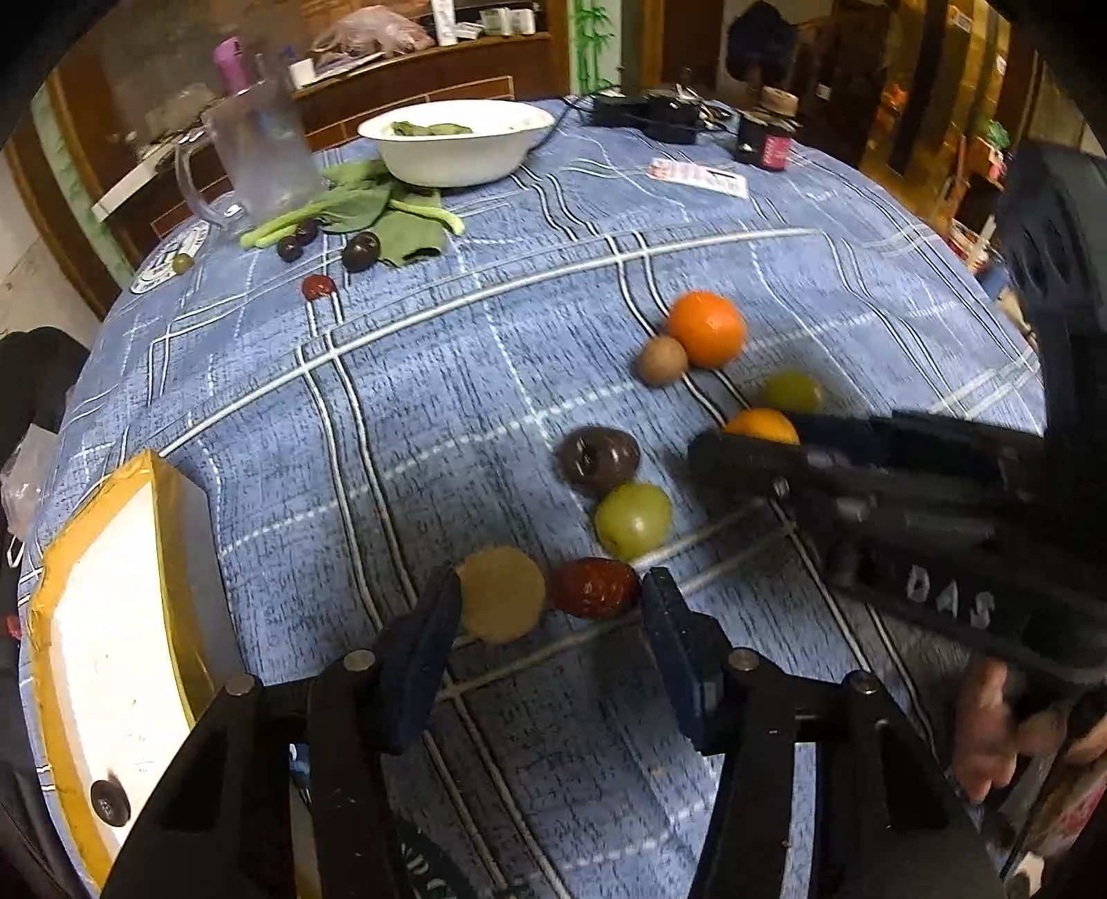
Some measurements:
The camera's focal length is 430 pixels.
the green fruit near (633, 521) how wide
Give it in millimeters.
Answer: 27
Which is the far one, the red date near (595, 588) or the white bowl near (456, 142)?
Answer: white bowl
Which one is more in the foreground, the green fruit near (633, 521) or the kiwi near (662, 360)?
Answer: green fruit
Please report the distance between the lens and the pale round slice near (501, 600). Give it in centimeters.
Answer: 11.7
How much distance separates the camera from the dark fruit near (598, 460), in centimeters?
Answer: 14.0
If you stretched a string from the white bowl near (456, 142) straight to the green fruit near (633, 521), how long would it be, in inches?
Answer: 10.3
